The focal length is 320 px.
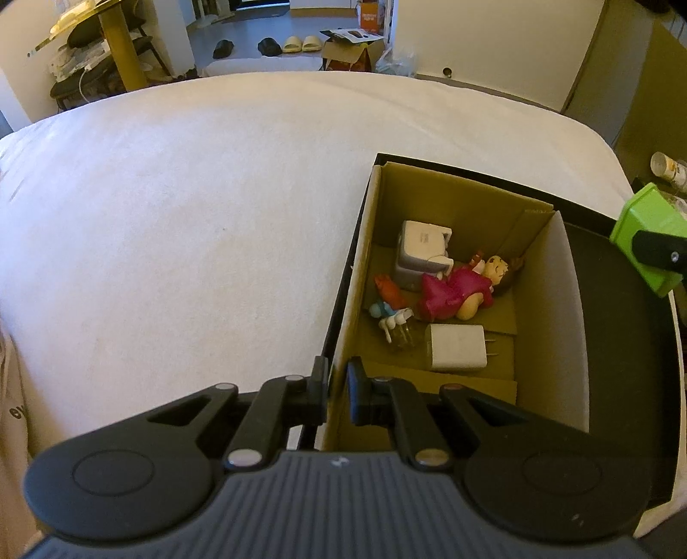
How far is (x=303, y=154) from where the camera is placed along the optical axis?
36.8 centimetres

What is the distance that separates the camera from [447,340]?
22.9 cm

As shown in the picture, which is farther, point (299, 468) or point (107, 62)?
point (107, 62)

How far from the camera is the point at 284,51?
1431 millimetres

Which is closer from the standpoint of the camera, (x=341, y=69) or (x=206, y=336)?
(x=206, y=336)

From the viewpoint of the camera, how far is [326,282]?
28.3 cm

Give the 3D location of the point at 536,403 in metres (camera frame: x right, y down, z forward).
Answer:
(0.143, 0.083, 0.187)

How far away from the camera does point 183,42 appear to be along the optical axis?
119.7 centimetres

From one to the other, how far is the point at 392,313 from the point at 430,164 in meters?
0.192

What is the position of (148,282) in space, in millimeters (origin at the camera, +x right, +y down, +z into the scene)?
(-193, -5, 286)

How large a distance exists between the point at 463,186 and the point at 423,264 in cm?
6.6

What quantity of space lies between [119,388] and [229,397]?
233mm

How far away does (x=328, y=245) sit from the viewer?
0.302 meters

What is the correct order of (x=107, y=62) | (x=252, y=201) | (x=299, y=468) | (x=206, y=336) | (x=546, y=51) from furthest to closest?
(x=546, y=51), (x=107, y=62), (x=252, y=201), (x=206, y=336), (x=299, y=468)

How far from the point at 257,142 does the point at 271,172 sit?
6.9cm

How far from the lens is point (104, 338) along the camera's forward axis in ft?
0.846

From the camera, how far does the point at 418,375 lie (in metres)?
0.214

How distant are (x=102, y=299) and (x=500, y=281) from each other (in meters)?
0.395

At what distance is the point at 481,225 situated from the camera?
0.785 ft

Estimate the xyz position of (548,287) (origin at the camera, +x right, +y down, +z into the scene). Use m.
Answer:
(0.161, 0.000, 0.206)

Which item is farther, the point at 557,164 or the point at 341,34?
the point at 341,34

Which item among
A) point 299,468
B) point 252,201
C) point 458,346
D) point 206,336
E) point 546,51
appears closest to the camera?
point 299,468

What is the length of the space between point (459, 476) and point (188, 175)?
415 mm
